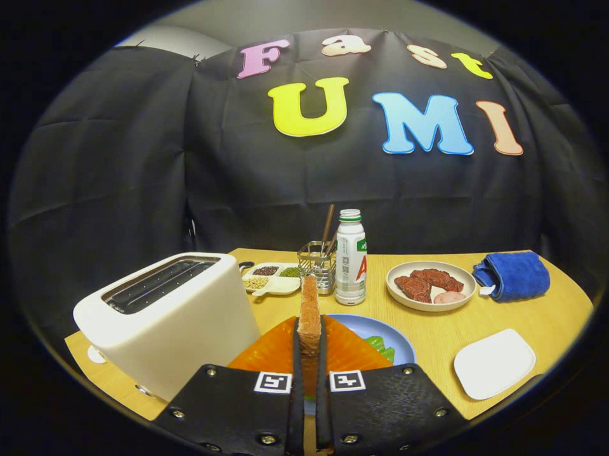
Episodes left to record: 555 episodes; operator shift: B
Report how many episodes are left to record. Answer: There are 555 episodes left to record.
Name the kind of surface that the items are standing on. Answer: They are on a light wood-colored table.
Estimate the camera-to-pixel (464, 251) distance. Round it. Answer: 24 inches
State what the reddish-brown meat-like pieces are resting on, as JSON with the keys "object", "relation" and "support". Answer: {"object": "reddish-brown meat-like pieces", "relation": "on", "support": "round off-white plate"}
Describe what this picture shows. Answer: A gripper with orange fingers holds a brown slice of bread over a table with a white toaster, a bottle, plates of food and a folded blue cloth, in front of a black curtain with colorful letters.
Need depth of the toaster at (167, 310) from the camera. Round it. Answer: 5 inches
